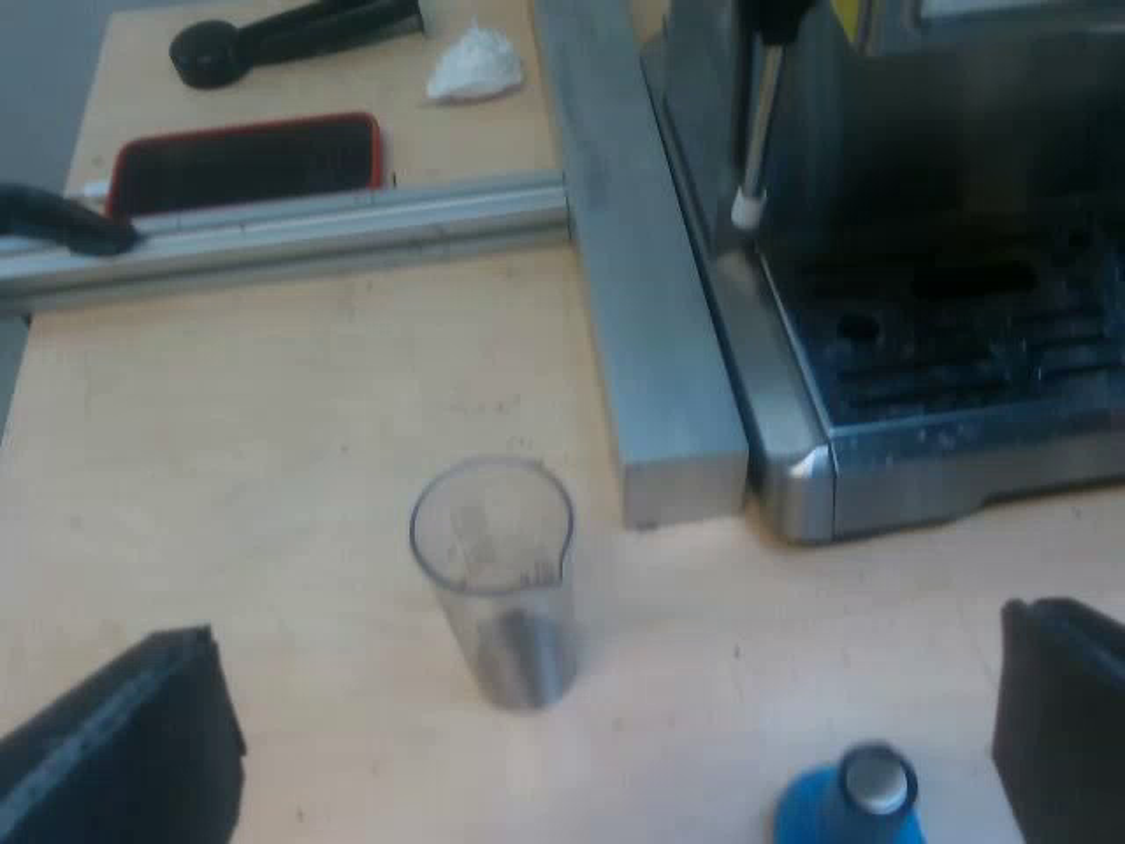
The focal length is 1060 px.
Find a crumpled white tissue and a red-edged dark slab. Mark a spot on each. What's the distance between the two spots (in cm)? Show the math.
Crumpled white tissue: pixel (475, 65), depth ≈ 62.8 cm
Red-edged dark slab: pixel (248, 164), depth ≈ 59.1 cm
Offset across the image ≈ 13.9 cm
Depth offset = 62.8 - 59.1 = 3.7 cm
Total distance = √(offset across the image² + depth offset²) = √(13.9² + 3.7²) = 14.4 cm
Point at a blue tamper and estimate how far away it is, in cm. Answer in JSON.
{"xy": [853, 800], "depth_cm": 32.3}
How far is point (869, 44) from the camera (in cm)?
28.2
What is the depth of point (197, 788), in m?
0.10
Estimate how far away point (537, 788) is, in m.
0.40
